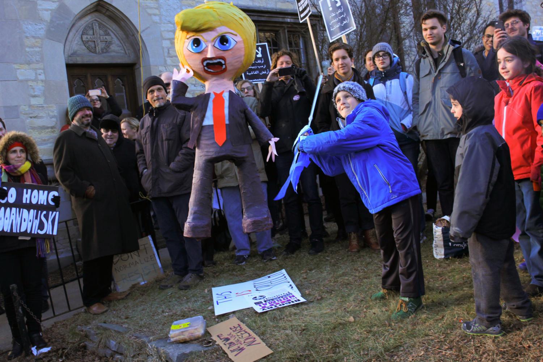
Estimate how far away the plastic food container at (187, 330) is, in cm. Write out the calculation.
Endpoints: (168, 334), (206, 326)
Physical size ≈ 29.5 cm
Size in the image = √((206 - 168)² + (334 - 326)²) = 39 px
Focal length ≈ 480 px
Distance = focal length · physical size / size in the image = 480 · 29.5 / 39 = 363.1 cm
